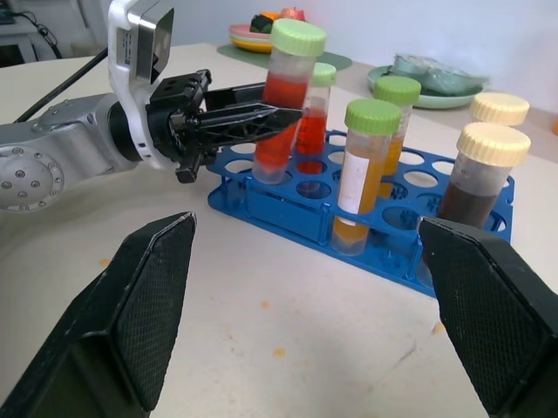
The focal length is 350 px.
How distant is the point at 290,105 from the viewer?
0.226m

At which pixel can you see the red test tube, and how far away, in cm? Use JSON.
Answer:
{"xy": [283, 97], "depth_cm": 22.2}

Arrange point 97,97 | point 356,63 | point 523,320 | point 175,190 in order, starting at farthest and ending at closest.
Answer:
point 356,63 > point 175,190 > point 97,97 > point 523,320

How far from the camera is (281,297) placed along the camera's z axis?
9.58 inches

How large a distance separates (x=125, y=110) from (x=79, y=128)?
0.143 ft

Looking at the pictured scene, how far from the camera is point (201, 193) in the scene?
34.2cm

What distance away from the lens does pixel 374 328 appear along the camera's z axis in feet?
0.736

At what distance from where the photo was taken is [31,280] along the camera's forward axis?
24.9 cm

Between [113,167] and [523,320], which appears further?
[113,167]

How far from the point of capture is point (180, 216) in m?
0.090

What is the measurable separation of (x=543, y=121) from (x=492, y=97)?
1.307ft

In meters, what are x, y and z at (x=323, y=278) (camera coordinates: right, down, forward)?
(0.039, 0.051, 0.259)

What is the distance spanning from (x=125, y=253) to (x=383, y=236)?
0.240 m

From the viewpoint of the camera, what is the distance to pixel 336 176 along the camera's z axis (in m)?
0.297

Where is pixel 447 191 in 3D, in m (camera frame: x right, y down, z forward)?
(0.111, -0.012, 0.217)

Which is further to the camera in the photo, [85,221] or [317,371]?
[85,221]

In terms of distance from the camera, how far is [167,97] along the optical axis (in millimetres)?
230

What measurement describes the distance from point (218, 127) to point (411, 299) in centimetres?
17.9
